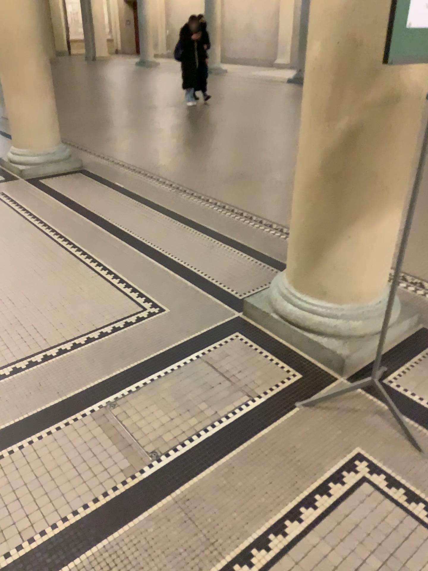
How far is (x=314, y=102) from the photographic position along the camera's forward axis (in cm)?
205

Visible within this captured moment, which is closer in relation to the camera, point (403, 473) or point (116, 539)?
point (116, 539)

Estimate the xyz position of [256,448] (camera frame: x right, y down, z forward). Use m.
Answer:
(0.18, 0.69, 1.92)

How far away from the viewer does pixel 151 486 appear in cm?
176

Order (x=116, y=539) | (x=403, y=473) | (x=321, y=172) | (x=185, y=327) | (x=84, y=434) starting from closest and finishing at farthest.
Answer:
1. (x=116, y=539)
2. (x=403, y=473)
3. (x=84, y=434)
4. (x=321, y=172)
5. (x=185, y=327)

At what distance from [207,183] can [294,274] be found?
267 centimetres

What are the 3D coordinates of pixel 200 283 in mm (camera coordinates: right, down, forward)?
(-83, 27, 3143)

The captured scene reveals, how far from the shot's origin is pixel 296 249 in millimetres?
2469

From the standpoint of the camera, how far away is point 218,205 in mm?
4480

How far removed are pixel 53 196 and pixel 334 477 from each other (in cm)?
391

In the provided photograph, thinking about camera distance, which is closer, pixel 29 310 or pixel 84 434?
pixel 84 434

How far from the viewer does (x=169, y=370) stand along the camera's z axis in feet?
7.75

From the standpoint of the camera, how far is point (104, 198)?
4.66m

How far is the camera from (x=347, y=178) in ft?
6.91

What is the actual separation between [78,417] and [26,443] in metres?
0.23

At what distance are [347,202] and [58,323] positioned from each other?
172 cm

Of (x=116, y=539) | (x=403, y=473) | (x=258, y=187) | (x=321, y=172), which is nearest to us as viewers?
(x=116, y=539)

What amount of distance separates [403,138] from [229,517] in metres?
1.67

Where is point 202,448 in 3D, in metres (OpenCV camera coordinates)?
(-0.04, 0.69, 1.92)

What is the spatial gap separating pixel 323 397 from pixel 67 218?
9.57ft

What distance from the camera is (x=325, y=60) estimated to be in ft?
6.38

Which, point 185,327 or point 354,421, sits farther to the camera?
point 185,327

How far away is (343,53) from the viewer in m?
1.91
